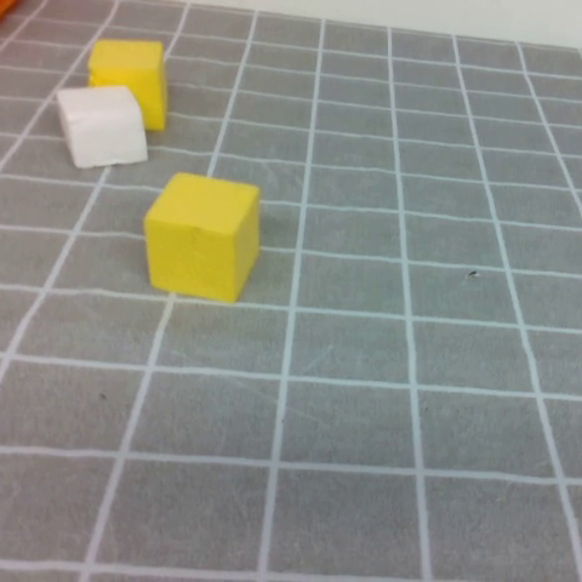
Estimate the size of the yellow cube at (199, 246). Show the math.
Actual span ≈ 4.9 cm
Opposite edges: (191, 295), (212, 178)
Span in the image = √((212 − 191)² + (295 − 178)²) = 119 px
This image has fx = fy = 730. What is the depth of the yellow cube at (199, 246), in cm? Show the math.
Distance = focal length × actual span / span in the image = 730 × 4.9 / 119 = 30.1 cm
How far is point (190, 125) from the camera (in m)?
0.41
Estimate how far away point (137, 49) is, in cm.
39.0
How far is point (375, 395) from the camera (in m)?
0.27
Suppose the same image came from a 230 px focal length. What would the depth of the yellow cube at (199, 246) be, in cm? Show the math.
Distance = focal length × actual span / span in the image = 230 × 4.9 / 119 = 9.5 cm
